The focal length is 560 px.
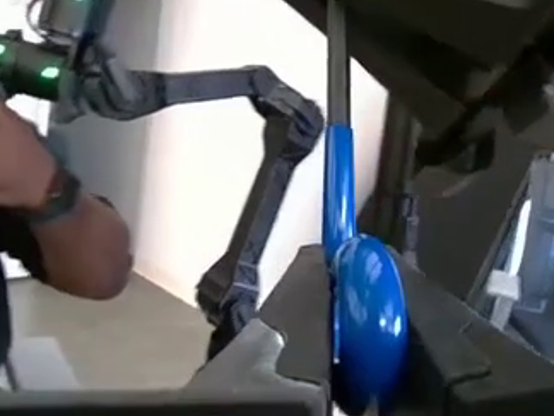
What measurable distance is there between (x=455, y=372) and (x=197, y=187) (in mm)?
2685

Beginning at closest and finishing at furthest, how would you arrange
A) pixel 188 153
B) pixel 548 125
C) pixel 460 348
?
pixel 460 348 < pixel 548 125 < pixel 188 153

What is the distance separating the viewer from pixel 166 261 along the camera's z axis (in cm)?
289.2

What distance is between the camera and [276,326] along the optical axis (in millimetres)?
73

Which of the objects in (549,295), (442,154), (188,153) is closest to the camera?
(442,154)

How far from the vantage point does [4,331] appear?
29.77 inches

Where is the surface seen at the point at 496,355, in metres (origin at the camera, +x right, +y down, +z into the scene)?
(0.025, 0.017, 0.064)

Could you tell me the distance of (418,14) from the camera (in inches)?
4.98

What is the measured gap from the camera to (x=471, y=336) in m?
0.07

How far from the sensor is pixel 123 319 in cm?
265.2

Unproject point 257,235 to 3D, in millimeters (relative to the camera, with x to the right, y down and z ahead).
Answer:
(-25, 35, 733)

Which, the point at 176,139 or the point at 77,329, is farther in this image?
the point at 176,139

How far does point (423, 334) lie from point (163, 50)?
276.4 cm

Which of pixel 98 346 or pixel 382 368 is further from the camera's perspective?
pixel 98 346

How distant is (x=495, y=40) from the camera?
12.1cm

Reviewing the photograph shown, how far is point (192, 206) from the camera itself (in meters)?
2.75

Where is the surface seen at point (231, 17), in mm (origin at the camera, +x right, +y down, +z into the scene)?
(-197, -830, 2381)

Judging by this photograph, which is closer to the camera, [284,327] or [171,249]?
[284,327]

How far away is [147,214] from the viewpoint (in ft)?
9.68

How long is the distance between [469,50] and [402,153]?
0.38 metres

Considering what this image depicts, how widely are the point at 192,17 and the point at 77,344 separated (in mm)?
1512

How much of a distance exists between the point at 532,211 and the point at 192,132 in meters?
1.58

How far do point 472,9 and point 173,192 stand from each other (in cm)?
276.2
